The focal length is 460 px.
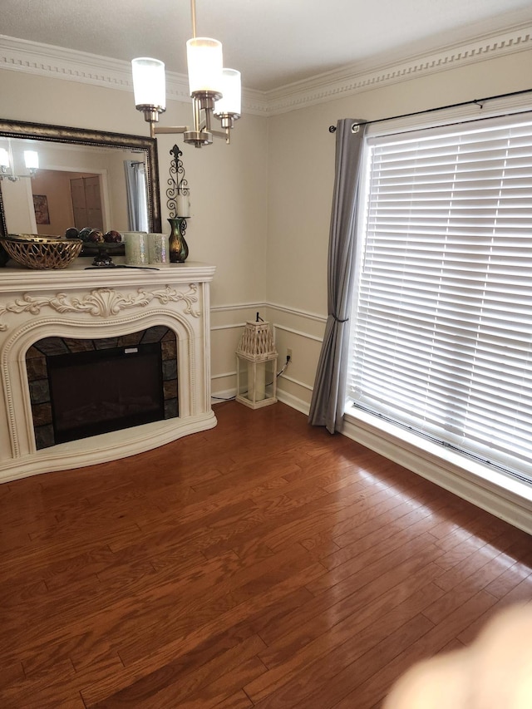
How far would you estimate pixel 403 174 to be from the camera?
2955 mm

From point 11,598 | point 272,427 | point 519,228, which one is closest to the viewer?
point 11,598

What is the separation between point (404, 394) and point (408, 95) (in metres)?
1.90

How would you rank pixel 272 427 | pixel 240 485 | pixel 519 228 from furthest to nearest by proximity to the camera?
1. pixel 272 427
2. pixel 240 485
3. pixel 519 228

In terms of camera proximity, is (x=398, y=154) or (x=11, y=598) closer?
(x=11, y=598)

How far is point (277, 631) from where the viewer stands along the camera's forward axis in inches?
74.9

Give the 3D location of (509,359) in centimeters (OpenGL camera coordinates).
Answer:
(135, -3, -255)

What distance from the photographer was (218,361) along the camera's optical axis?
418 centimetres

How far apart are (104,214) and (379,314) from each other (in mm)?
2083

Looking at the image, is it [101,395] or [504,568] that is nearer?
[504,568]

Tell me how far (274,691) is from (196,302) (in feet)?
8.32

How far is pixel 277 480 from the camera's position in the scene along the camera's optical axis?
2984mm

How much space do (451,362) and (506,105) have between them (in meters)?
1.41

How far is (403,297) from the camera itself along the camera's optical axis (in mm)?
3070

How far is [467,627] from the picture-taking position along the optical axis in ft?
6.34

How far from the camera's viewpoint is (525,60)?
2.25m

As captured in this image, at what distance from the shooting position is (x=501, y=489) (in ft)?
8.60

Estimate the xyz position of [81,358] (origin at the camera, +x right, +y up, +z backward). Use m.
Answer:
(-1.27, -0.03, -3.18)

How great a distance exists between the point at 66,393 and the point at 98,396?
230 millimetres

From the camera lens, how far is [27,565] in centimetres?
222

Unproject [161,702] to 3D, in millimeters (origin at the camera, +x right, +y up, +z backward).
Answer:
(-366, -1221, -1613)

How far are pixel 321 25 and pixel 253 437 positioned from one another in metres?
2.67
